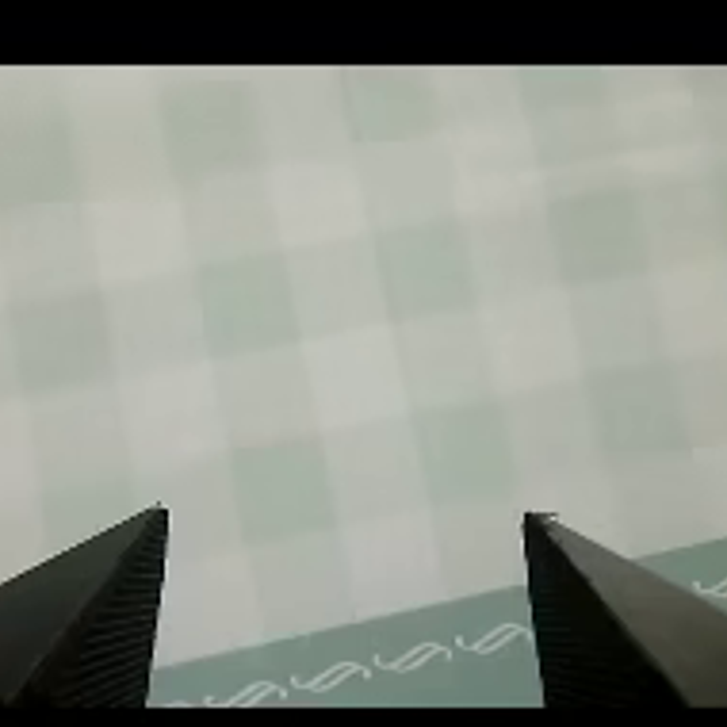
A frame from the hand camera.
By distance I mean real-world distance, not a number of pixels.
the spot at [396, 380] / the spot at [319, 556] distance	8.0cm.
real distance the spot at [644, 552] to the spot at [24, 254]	28.9cm.
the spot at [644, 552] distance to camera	38.8cm.
